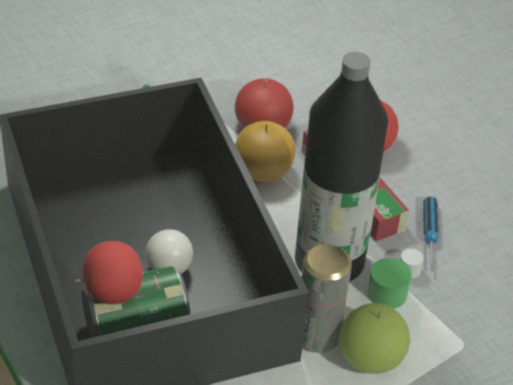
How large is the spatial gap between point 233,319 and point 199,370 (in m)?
0.08

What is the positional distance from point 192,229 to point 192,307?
127 mm

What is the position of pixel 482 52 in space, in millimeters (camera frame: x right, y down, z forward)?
(337, -209, 1844)

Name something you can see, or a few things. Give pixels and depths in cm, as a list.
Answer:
- ball (169,250): 145.2 cm
- bottle (342,164): 135.9 cm

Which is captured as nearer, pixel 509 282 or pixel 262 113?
pixel 509 282

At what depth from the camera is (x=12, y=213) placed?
1.56 m

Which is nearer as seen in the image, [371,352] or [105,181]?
[371,352]

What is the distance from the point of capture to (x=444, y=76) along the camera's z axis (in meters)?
1.80

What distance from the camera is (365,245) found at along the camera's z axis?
148.2cm

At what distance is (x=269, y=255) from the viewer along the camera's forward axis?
141.5 centimetres

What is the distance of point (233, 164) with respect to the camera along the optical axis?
148.4 cm

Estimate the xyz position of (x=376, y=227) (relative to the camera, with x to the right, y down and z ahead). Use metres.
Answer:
(0.149, 0.043, 1.539)

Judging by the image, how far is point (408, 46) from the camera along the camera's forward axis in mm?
1846

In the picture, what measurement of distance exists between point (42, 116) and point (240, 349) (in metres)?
0.40

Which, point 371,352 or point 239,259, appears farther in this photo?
point 239,259

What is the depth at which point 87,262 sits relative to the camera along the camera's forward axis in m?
1.33

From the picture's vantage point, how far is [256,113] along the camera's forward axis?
163.5 centimetres

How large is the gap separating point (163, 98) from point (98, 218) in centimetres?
17.3
